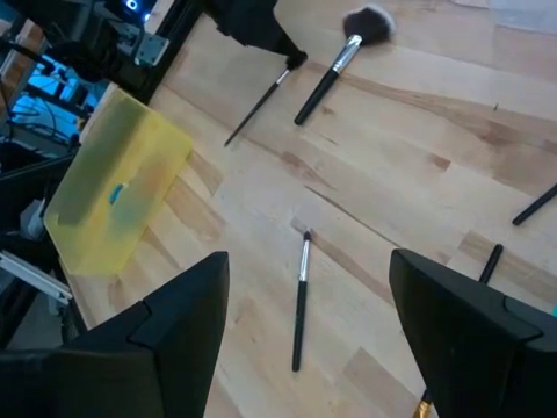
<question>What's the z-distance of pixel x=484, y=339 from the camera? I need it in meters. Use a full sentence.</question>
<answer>Along the camera's viewing axis, pixel x=484, y=339 is 0.069m out.</answer>
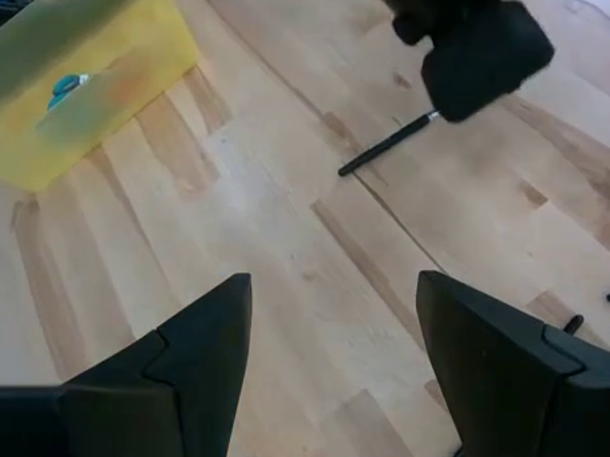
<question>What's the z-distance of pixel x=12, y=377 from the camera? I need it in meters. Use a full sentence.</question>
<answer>Along the camera's viewing axis, pixel x=12, y=377 is 0.375m out.</answer>
